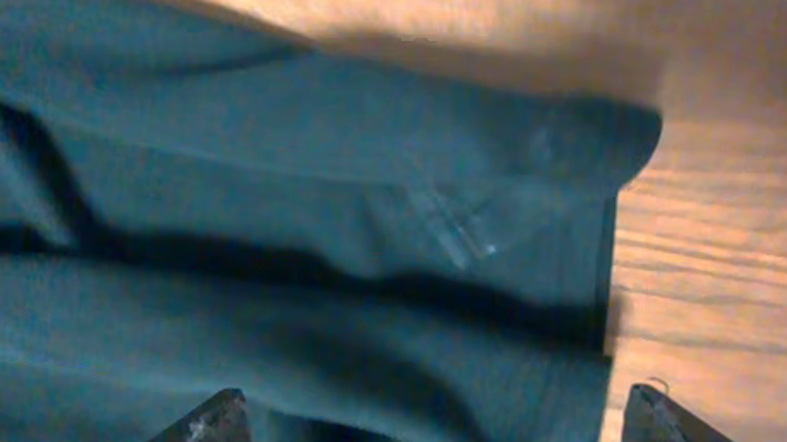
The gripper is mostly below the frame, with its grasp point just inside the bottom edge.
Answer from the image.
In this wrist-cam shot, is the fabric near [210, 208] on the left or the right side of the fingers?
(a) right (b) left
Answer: (b)
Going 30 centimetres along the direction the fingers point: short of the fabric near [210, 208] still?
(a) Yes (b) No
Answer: (b)
